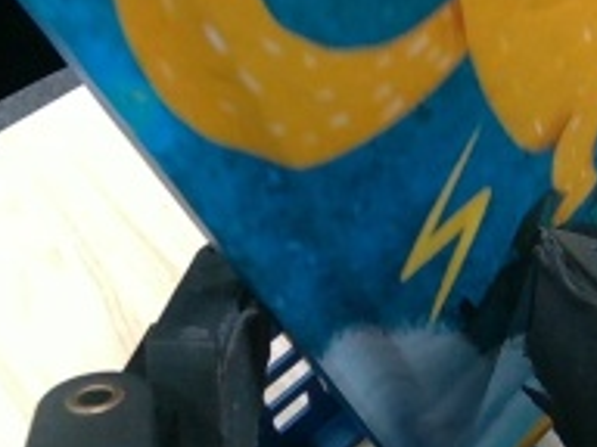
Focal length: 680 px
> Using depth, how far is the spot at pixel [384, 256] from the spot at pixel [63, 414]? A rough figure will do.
2 inches
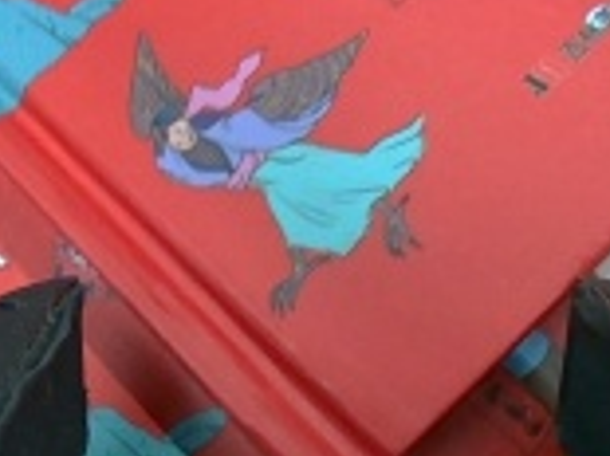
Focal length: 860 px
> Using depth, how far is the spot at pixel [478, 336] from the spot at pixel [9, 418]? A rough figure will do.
2 inches
